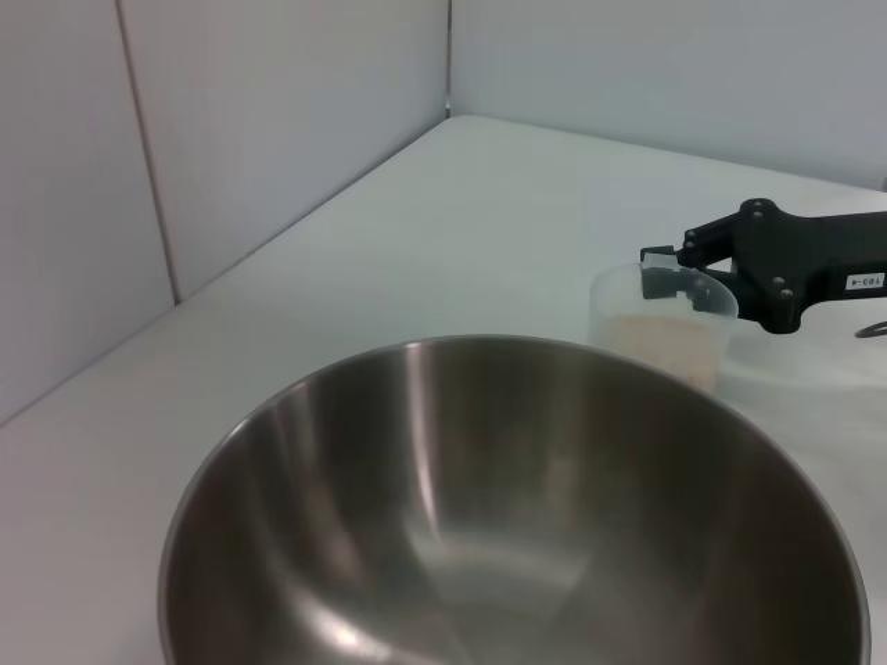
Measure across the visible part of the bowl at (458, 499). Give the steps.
True size ≈ 21.9 cm
Opposite edges: (182, 500), (822, 500)
Apparent size = 822 - 182 = 640 px
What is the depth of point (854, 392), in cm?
47.0
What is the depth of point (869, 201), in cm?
65.7
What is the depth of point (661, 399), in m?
0.35
